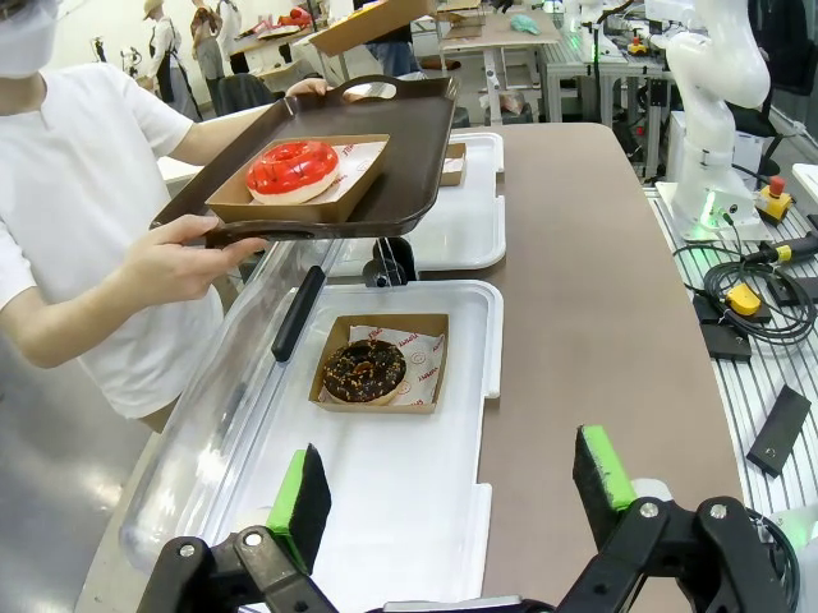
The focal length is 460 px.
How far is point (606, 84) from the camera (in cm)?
213.5
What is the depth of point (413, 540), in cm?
38.4
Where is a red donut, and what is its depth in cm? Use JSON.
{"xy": [290, 173], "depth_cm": 41.3}
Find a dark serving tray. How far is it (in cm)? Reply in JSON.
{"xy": [404, 111], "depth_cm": 59.1}
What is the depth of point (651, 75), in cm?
196.5
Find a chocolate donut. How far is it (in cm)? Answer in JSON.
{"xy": [364, 373], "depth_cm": 50.6}
